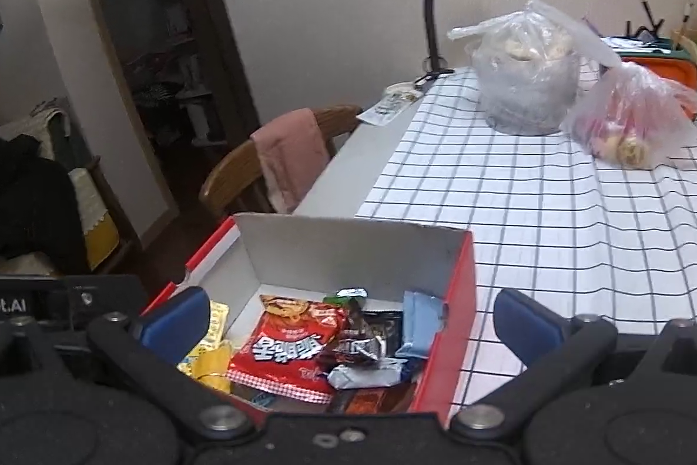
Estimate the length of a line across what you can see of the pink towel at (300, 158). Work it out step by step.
Actual size ≈ 15.0 cm
Opposite edges: (263, 171), (326, 150)
Size in pixels = sqrt((326 - 263)^2 + (171 - 150)^2) = 66 px
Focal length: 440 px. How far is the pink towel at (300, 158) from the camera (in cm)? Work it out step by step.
Distance from the camera = focal length * actual size / size in pixels = 440 * 15.0 / 66 = 100.0 cm
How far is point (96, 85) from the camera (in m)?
1.808
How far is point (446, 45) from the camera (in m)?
1.070
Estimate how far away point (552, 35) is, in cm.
68.9
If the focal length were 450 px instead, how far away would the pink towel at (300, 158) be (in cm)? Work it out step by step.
Distance from the camera = focal length * actual size / size in pixels = 450 * 15.0 / 66 = 102.3 cm
